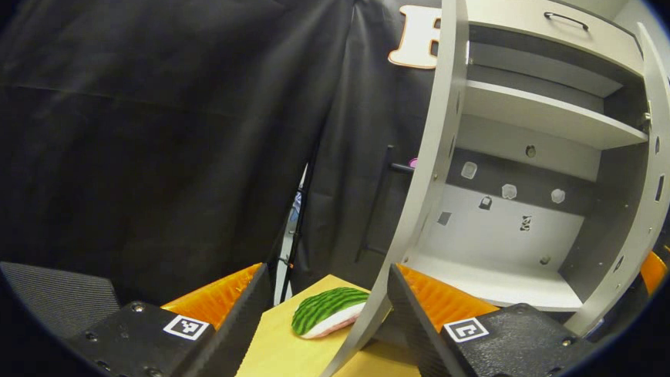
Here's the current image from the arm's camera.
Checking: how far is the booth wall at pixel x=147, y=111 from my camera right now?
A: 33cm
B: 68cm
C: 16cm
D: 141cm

A

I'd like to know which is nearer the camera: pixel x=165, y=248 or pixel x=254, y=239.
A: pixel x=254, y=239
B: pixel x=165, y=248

B

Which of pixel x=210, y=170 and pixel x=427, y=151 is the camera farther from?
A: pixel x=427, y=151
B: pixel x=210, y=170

B

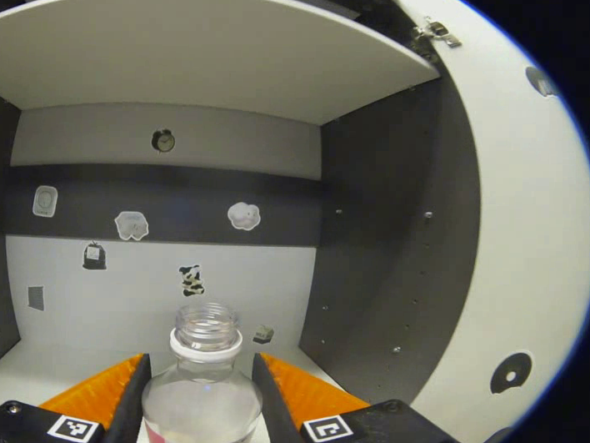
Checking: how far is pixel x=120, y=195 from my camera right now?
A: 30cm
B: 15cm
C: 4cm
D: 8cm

A

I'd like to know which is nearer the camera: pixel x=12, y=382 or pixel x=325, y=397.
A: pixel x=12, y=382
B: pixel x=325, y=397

B

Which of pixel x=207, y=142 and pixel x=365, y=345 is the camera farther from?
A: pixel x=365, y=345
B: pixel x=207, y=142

B

